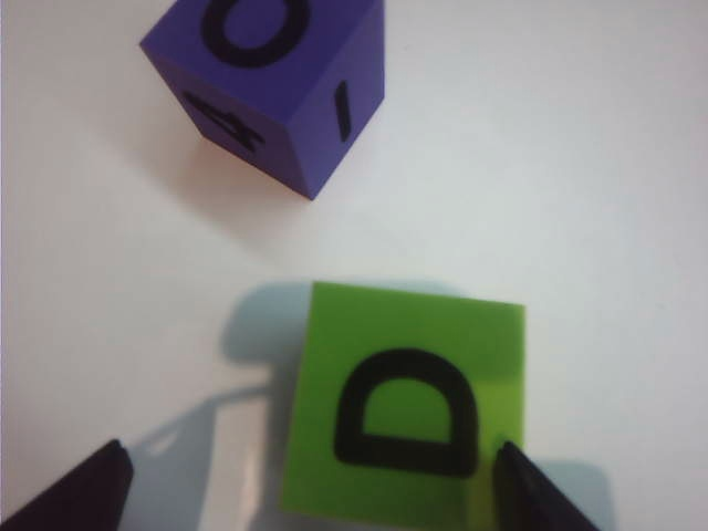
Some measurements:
> Work out how far the spot at (16, 461) is from the camera's viewpoint. (in metres)
Approx. 0.161 meters.
> Depth comparison between the spot at (636, 503) and the spot at (97, 65): which is farther?
The spot at (97, 65).
> What's the distance to the spot at (95, 297) from the camera position, in metres?
Approx. 0.175 meters.
> The spot at (565, 247) is how far from the camera, in metres?
Approx. 0.172 meters.
> how far is the spot at (95, 297) from the spot at (636, 503) in real life
(in metres)
Approx. 0.185 meters.
> Please report the distance between the lens and the spot at (653, 43). (in metres)
Approx. 0.193 meters.
> Range to the spot at (44, 126), in metres?
Approx. 0.195 meters.
> Let me check the distance from the spot at (44, 126) to the spot at (565, 247). (in metres)
Approx. 0.199 meters.
